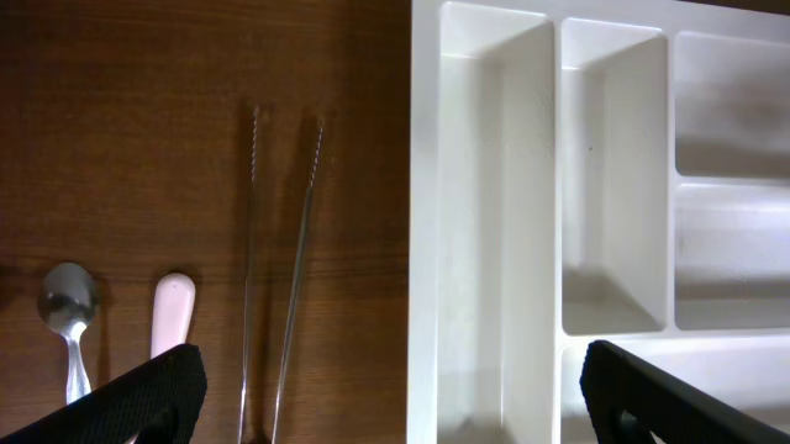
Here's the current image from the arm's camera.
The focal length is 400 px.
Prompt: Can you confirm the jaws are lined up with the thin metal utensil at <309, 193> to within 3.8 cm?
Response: nope

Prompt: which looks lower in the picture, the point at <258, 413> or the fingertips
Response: the point at <258, 413>

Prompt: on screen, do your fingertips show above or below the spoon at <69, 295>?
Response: below

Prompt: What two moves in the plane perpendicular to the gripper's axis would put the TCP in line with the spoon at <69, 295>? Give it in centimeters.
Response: left by 19.0 cm, then down by 6.7 cm

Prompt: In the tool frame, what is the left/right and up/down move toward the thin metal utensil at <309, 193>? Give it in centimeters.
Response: left by 5.6 cm, then down by 2.5 cm

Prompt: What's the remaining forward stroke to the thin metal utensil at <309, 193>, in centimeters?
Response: approx. 17.3 cm

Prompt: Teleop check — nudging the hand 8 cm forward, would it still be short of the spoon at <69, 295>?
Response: yep

